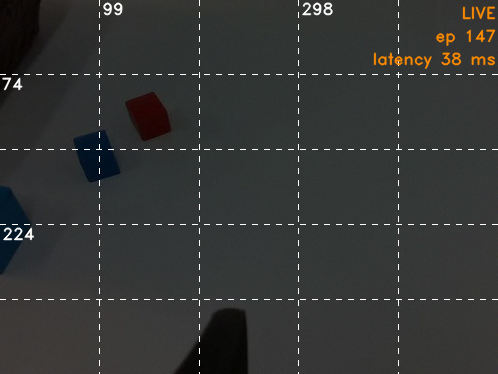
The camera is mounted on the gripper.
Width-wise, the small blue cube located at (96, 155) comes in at 3.0 cm.
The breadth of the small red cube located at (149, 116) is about 3.2 cm.
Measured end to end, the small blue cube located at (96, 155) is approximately 4.2 cm.
